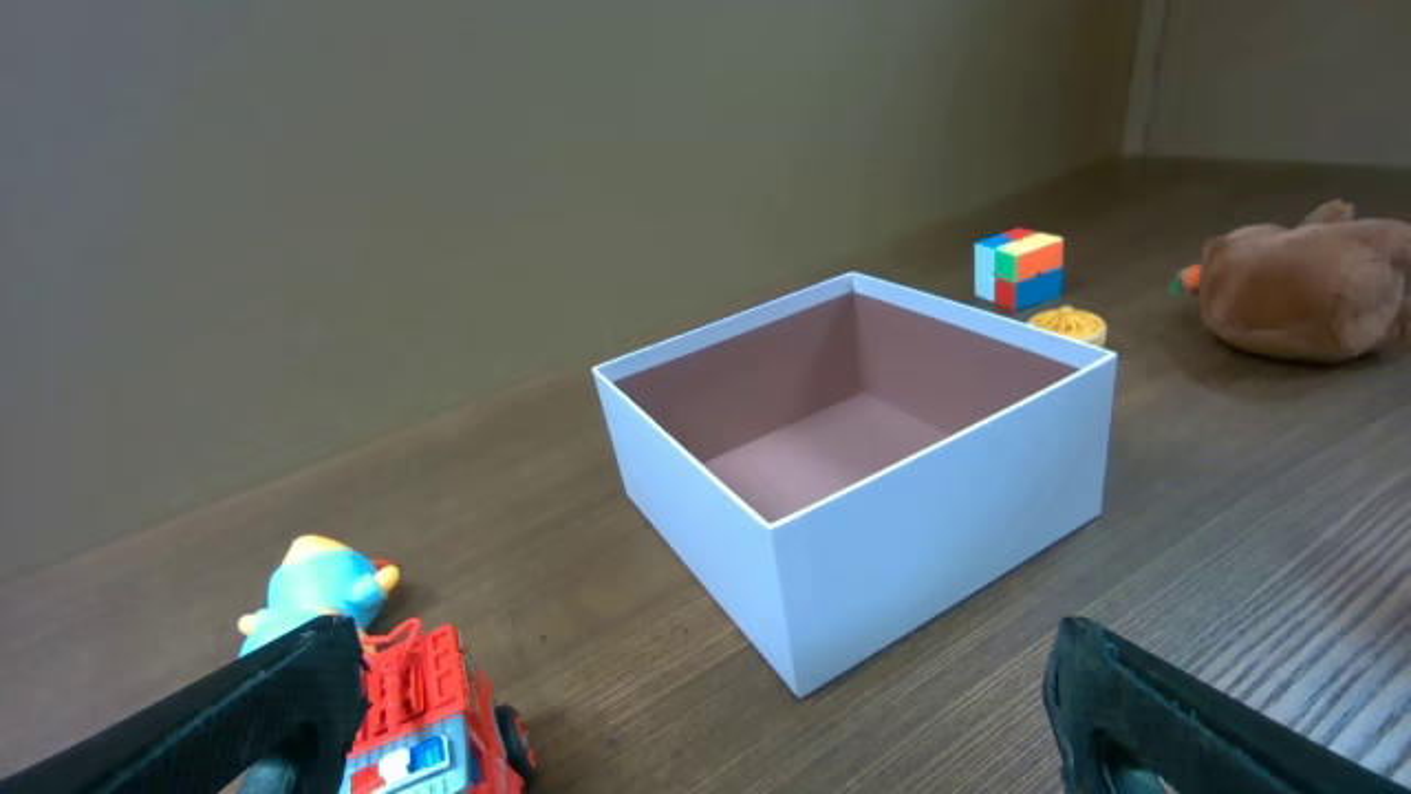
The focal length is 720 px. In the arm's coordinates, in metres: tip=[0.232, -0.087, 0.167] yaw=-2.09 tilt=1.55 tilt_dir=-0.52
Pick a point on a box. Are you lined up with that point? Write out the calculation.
Box: at (860, 431)
Where the gripper would land if it went straight down: below the image
Gap right in the image ~ 0.071 m
Gap up in the image ~ 0.335 m
Image right, in the arm's axes = (cos(yaw), sin(yaw)) = (cos(-2.09), sin(-2.09)) = (-0.496, -0.868)
Image up, in the arm's axes = (-sin(yaw), cos(yaw)) = (0.868, -0.496)
Move = gap right * image right + gap up * image up = 0.071 * (-0.496, -0.868) + 0.335 * (0.868, -0.496) = (0.256, -0.228) m
New position = tip + move = (0.232, -0.087) + (0.256, -0.228) = (0.488, -0.315) m
Distance to move = sqrt(0.256**2 + (-0.228)**2) = 0.343 m
Lined up (within 0.02 m)? 0.343 >= 0.02, so no
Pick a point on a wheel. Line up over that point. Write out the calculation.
Wheel: at (512, 726)
Where the gripper would land if it went straight down: below the image
Gap right in the image ~ -0.102 m
Gap up in the image ~ 0.118 m
Image right, in the arm's axes = (cos(yaw), sin(yaw)) = (cos(-2.09), sin(-2.09)) = (-0.496, -0.868)
Image up, in the arm's axes = (-sin(yaw), cos(yaw)) = (0.868, -0.496)
Move = gap right * image right + gap up * image up = -0.102 * (-0.496, -0.868) + 0.118 * (0.868, -0.496) = (0.153, 0.030) m
New position = tip + move = (0.232, -0.087) + (0.153, 0.030) = (0.385, -0.057) m
Distance to move = sqrt(0.153**2 + 0.030**2) = 0.156 m
Lined up before the move (within 0.02 m)? 0.156 >= 0.02, so no
